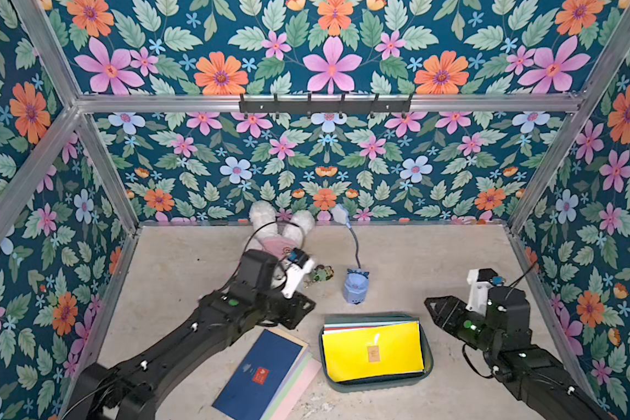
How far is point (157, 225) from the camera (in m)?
1.248
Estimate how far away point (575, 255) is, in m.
1.003
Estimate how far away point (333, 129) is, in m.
1.025
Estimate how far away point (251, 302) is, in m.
0.673
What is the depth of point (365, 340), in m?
0.912
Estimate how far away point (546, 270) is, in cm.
112.7
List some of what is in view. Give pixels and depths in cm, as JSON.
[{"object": "small green flower toy", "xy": [324, 274], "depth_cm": 108.6}]
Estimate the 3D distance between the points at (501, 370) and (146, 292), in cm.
86.0
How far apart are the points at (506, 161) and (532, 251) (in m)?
0.292
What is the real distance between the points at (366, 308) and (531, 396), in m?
0.500
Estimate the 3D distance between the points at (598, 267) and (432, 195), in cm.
45.0
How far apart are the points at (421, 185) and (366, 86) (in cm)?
35.6
